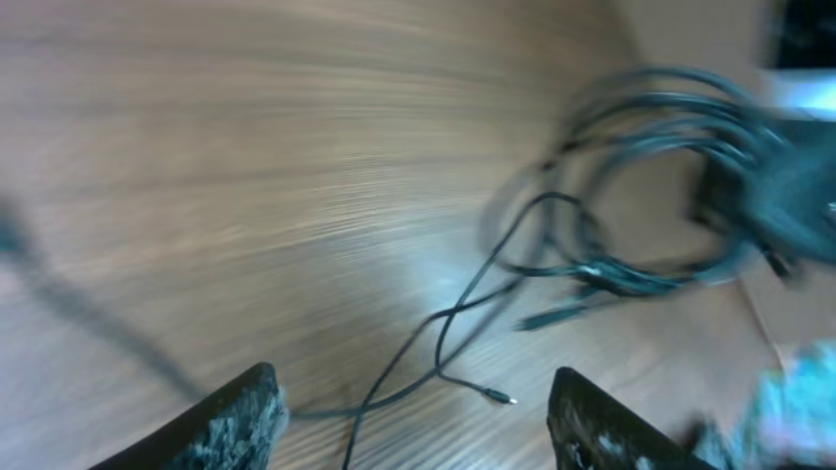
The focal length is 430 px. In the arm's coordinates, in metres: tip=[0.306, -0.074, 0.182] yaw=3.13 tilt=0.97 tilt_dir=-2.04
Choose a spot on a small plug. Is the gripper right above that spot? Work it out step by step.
Small plug: pixel (491, 393)
Going straight down, the gripper lands at: (231, 393)
Offset right in the picture ≈ 0.217 m
Offset up in the picture ≈ 0.006 m
Picture right, in the arm's axes = (cos(yaw), sin(yaw)) = (cos(3.13), sin(3.13)) = (-1.000, 0.012)
Picture up, in the arm's axes = (-sin(yaw), cos(yaw)) = (-0.012, -1.000)
Move = offset right * picture right + offset up * picture up = 0.217 * (-1.000, 0.012) + 0.006 * (-0.012, -1.000) = (-0.217, -0.003) m
New position = tip + move = (0.306, -0.074) + (-0.217, -0.003) = (0.089, -0.077) m
Distance to move = sqrt((-0.217)^2 + (-0.003)^2) = 0.217 m
Lined up (within 0.02 m)? 0.217 >= 0.02, so no
